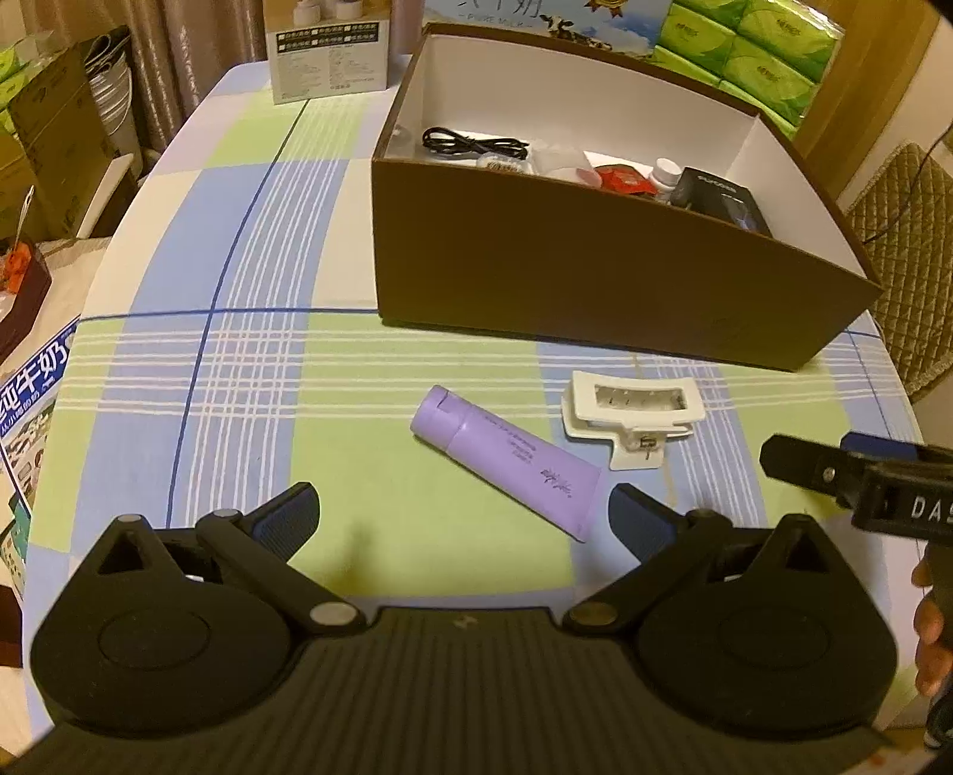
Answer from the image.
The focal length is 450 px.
What's the camera's distance to the purple tube in inches? No need to be exact. Return JSON. Answer: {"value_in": 9}
What's the end-to-end length of the purple tube in inches? No need to be exact. Return JSON. Answer: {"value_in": 4}
Tell me how far into the scene the brown box sits, measured from the camera. (Unit: inches) No need to be exact. Return JSON. Answer: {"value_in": 9}
Is the purple tube small enough across to fit a 3 in opening? Return JSON. Answer: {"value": true}
